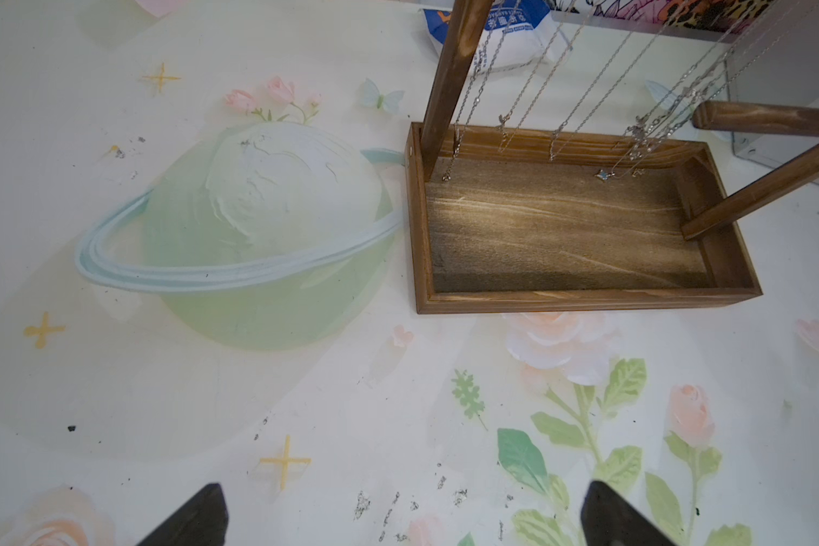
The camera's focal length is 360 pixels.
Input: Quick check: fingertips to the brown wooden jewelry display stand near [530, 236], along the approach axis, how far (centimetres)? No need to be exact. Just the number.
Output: 26
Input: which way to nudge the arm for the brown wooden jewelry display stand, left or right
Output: right
